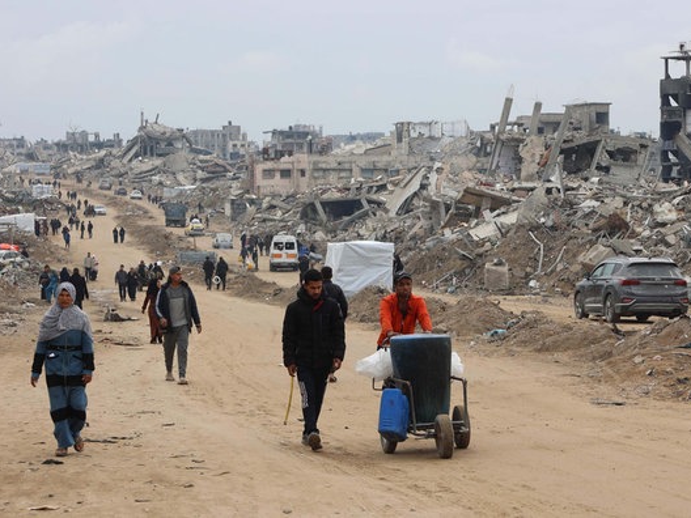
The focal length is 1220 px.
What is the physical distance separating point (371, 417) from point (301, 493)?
17.5 feet

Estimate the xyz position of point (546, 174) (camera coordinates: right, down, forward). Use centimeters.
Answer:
(1053, -443, 6405)

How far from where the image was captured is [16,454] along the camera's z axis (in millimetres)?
10969

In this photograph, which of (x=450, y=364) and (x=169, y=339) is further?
(x=169, y=339)

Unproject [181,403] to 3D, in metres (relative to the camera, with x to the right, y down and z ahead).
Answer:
(-2.09, 1.84, 15.47)

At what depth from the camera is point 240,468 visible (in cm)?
1001

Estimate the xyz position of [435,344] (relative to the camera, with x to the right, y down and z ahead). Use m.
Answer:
(0.79, 0.76, 10.81)

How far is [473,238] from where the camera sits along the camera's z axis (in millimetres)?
47994

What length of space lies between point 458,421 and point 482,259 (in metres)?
34.5

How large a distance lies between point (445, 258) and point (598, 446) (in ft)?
121

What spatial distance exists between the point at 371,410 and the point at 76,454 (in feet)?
16.3

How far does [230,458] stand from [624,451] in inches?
135

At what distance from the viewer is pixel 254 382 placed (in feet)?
60.3

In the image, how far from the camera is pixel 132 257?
6831cm

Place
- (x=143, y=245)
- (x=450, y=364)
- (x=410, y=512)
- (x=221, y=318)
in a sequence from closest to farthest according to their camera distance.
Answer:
(x=410, y=512) → (x=450, y=364) → (x=221, y=318) → (x=143, y=245)

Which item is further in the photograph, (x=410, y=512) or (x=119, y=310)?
(x=119, y=310)

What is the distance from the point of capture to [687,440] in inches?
442

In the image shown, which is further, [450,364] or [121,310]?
[121,310]

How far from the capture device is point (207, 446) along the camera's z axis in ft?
37.4

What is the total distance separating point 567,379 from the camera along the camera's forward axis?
692 inches

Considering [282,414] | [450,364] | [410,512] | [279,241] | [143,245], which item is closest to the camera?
[410,512]

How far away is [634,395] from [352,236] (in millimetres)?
55421

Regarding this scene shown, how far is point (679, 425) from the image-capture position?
40.5ft
